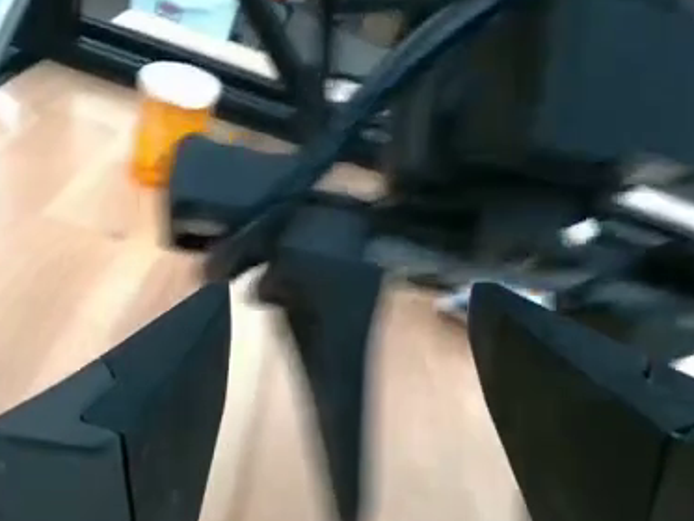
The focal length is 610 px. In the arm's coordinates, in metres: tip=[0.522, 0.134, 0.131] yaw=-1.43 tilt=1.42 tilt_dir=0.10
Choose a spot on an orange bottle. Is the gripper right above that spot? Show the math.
Orange bottle: pixel (173, 116)
Spot straight below the gripper: below the picture
Offset right in the picture ~ -0.059 m
Offset up in the picture ~ 0.241 m
Picture right, in the arm's axes = (cos(yaw), sin(yaw)) = (cos(-1.43), sin(-1.43)) = (0.140, -0.990)
Picture up, in the arm's axes = (-sin(yaw), cos(yaw)) = (0.990, 0.140)
Move = offset right * picture right + offset up * picture up = -0.059 * (0.140, -0.990) + 0.241 * (0.990, 0.140) = (0.230, 0.092) m
Target = tip + move = (0.522, 0.134) + (0.230, 0.092) = (0.752, 0.226) m
Distance to move = sqrt(0.230**2 + 0.092**2) = 0.248 m
Lined up (within 0.02 m)? 0.248 >= 0.02, so no
